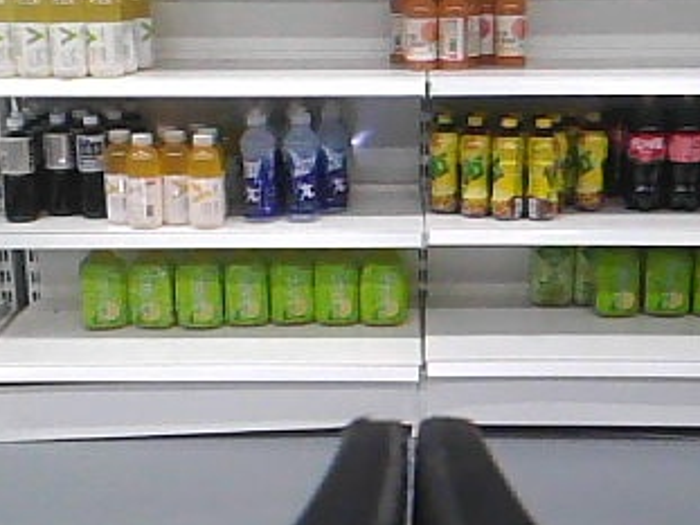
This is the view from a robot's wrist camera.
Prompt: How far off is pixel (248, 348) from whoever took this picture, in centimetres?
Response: 231.4 centimetres

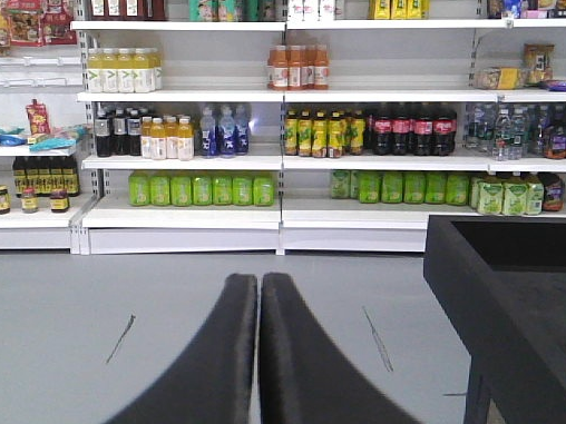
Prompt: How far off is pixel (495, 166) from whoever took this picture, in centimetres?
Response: 242.9 centimetres

